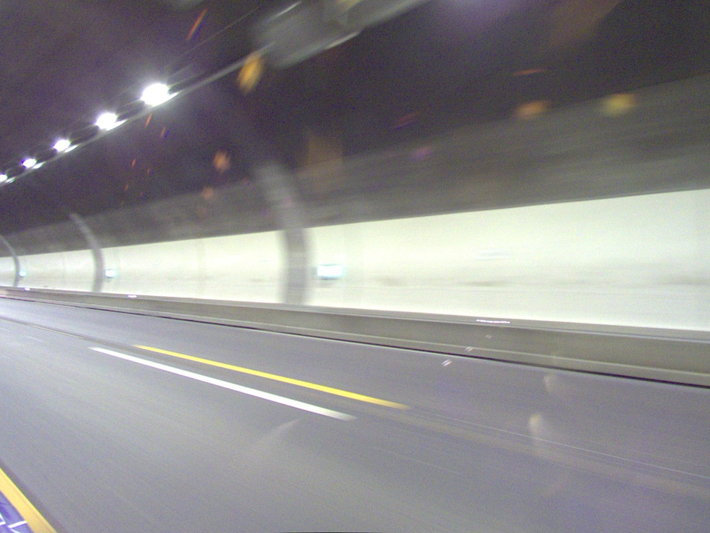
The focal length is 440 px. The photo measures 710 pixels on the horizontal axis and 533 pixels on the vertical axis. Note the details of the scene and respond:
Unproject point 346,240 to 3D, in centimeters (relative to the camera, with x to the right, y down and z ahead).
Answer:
(-31, -91, 1616)

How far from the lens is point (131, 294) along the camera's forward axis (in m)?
15.4

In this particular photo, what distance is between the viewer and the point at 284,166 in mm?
16428

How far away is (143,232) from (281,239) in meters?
12.0

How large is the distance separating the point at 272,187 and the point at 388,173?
5448 mm

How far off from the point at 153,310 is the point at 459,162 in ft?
30.7

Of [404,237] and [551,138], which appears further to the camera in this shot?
[404,237]

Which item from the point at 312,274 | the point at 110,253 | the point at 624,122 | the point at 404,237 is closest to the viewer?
the point at 624,122

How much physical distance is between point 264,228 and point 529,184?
11.0m

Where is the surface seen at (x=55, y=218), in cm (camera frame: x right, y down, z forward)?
(-2255, -350, 3216)

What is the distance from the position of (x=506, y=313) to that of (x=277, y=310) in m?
5.44

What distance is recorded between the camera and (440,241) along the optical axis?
1381 cm

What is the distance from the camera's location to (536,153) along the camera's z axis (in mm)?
11460

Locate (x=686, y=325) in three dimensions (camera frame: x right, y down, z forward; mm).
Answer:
(4077, 708, 5685)

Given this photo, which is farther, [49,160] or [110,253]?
[110,253]

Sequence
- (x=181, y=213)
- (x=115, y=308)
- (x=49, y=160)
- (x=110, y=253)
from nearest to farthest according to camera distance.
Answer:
(x=115, y=308) → (x=181, y=213) → (x=49, y=160) → (x=110, y=253)

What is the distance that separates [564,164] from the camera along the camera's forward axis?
1120 cm

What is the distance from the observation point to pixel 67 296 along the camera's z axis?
56.3 ft

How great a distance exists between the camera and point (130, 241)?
26966 millimetres

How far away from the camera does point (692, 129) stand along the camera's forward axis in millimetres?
9559

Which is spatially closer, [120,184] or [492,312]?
[492,312]

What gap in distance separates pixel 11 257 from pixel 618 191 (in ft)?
174

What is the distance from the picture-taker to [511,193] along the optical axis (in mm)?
12255
